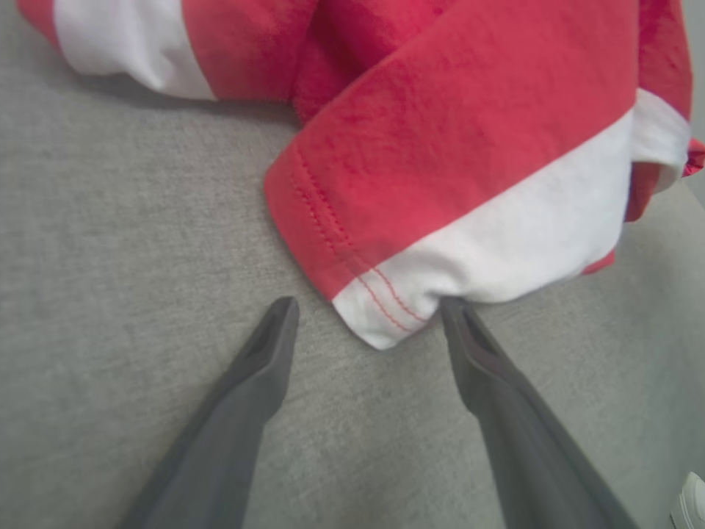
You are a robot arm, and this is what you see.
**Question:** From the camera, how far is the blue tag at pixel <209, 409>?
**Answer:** not in frame

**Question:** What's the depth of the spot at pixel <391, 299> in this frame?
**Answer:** 9.5 centimeters

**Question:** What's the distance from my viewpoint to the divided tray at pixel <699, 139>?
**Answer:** not in the image

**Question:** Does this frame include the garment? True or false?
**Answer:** true

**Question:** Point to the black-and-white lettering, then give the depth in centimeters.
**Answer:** not in the image

